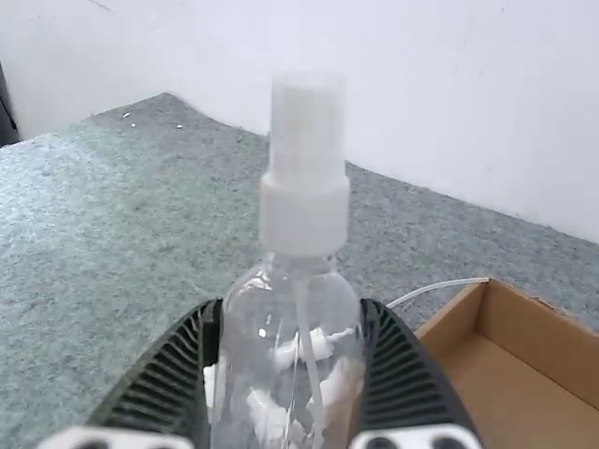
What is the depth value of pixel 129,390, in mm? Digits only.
87
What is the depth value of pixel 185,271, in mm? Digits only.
337
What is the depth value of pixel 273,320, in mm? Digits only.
117
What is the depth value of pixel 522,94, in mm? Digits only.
384
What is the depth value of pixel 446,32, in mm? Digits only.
397
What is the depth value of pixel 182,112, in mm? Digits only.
578
